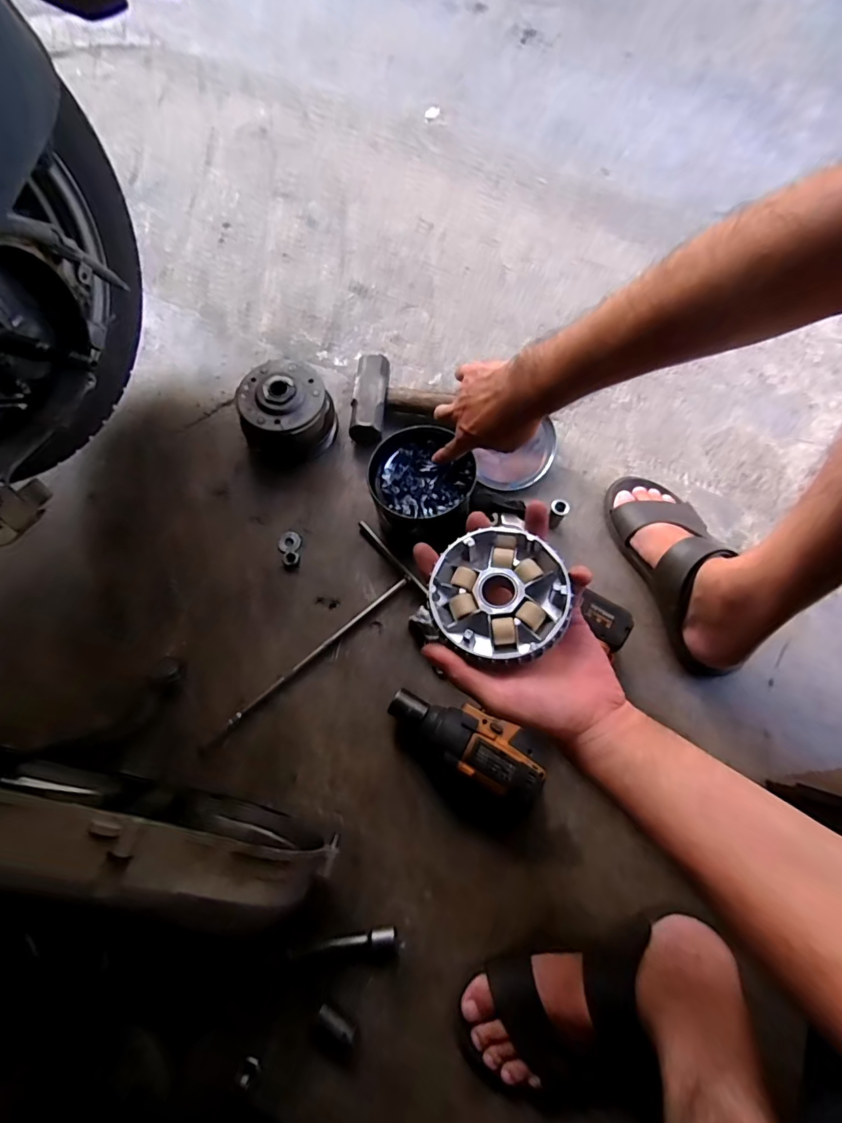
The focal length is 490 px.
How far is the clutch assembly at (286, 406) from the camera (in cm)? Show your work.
Edge pixels: (285, 359), (285, 464)
Physical span: about 13.7 cm
Apparent span = 464 - 359 = 105 px
Depth = focal length * physical span / apparent span = 490 * 13.7 / 105 = 63.9 cm
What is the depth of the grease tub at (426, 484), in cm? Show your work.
Edge pixels: (419, 425), (419, 538)
Physical span: about 13.9 cm
Apparent span = 538 - 425 = 113 px
Depth = focal length * physical span / apparent span = 490 * 13.9 / 113 = 60.3 cm
